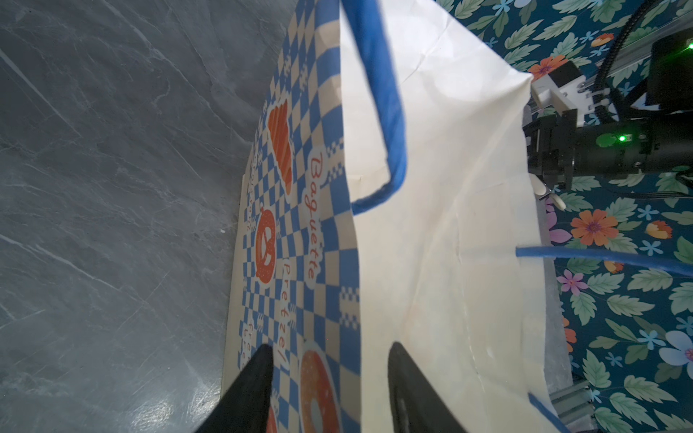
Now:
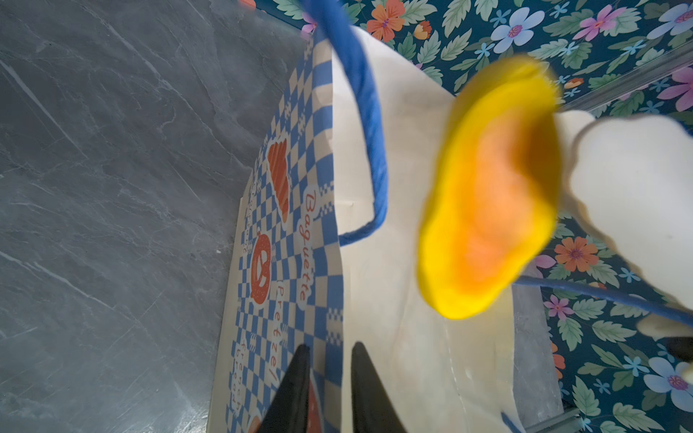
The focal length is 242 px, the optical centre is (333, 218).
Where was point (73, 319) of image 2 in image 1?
[80, 300]
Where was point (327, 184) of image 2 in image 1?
[335, 142]
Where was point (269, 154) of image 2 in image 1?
[269, 121]
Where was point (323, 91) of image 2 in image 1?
[329, 30]
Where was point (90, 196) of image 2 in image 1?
[87, 176]
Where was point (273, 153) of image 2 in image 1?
[274, 120]
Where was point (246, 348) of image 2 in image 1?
[253, 328]
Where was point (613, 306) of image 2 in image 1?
[630, 280]
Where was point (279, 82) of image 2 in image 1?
[278, 48]
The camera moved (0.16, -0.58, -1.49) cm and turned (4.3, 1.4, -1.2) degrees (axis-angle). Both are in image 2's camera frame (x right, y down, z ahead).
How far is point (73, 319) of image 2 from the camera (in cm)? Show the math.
Same point in image 1: (80, 300)
Lens distortion: small
Without the rotation = (80, 300) rotated by (-4.3, -1.4, 1.2) degrees = (58, 318)
Parallax in x = 58 - 73 = -15 px
Pixels from centre = 58 - 333 = -275 px
Depth = (focal length · move right - pixels from centre · move ahead) / parallax = (242 · 0.16 - (-275) · (-1.49)) / (-15) = (38.72 - 409.75) / (-15) = -371.03 / (-15) = 24.7 cm
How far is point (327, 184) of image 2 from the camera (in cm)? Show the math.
Same point in image 1: (335, 142)
Lens distortion: small
Without the rotation = (335, 142) rotated by (-4.3, -1.4, 1.2) degrees = (330, 162)
Parallax in y = 162 - 184 = -22 px
Pixels from centre = 162 - 218 = -56 px
Depth = (focal length · move down - pixels from centre · move ahead) / parallax = (242 · (-0.58) - (-56) · (-1.49)) / (-22) = (-140.36 - 83.44) / (-22) = -223.8 / (-22) = 10.2 cm
